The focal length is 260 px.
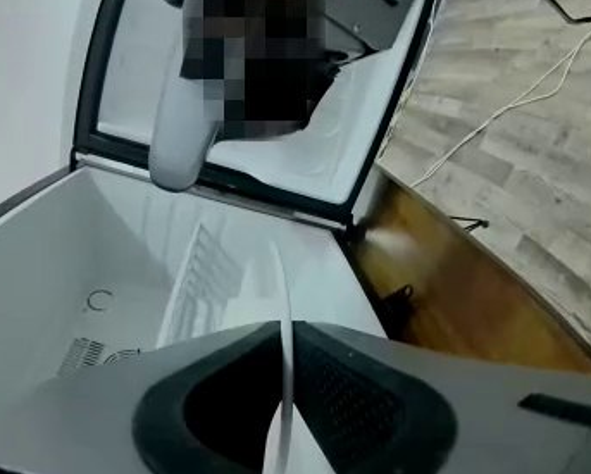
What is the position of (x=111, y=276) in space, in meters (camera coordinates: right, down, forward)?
(-0.345, 0.084, 0.432)

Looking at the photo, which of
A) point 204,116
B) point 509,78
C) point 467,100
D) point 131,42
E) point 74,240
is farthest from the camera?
point 467,100

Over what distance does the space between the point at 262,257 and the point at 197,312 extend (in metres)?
0.165

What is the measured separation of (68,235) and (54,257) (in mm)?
42

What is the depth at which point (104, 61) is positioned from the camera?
272mm

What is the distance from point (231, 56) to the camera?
0.088 m

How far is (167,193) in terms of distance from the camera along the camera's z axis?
372 millimetres

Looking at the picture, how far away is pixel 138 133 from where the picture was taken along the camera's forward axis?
33.3cm

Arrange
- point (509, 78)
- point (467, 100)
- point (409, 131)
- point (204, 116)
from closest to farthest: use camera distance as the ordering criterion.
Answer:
point (204, 116) < point (509, 78) < point (467, 100) < point (409, 131)

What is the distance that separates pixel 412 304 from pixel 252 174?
0.918 ft

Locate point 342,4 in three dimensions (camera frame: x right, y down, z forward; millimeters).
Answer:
(28, -127, 109)

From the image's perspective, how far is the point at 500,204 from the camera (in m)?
0.884

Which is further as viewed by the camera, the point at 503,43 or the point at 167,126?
the point at 503,43

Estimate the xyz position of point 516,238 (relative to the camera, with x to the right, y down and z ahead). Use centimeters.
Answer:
(80.4, 3.1, 80.5)

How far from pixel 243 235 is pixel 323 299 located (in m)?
0.165

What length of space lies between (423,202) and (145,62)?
43.8 centimetres

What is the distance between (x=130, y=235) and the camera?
0.396 meters

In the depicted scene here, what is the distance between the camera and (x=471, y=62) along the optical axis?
1046 mm

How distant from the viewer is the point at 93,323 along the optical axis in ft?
1.225

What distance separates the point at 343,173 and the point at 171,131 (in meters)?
0.307

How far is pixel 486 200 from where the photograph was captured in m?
0.948

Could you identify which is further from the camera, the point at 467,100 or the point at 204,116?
the point at 467,100

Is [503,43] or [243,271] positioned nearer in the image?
[243,271]
